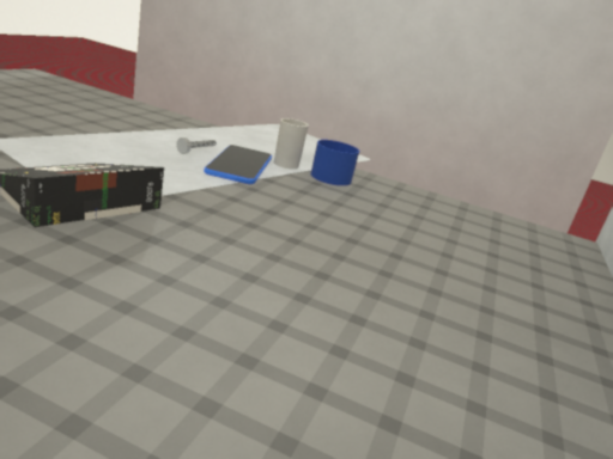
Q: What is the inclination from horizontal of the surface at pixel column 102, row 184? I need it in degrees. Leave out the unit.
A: 90
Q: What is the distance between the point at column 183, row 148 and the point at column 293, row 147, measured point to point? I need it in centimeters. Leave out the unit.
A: 16
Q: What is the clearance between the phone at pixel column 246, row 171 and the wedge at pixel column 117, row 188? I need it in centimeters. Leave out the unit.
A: 12
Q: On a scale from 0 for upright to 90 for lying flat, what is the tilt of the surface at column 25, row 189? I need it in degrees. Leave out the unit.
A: 0
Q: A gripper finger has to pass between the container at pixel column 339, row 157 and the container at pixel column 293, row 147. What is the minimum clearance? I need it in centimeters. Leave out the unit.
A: 2
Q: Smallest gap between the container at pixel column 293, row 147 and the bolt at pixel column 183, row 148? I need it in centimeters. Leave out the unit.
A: 9
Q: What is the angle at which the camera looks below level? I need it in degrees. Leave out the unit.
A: 23
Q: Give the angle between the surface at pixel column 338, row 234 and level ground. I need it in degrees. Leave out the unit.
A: 0
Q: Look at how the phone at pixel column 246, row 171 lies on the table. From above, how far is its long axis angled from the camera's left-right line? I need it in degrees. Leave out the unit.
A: 84
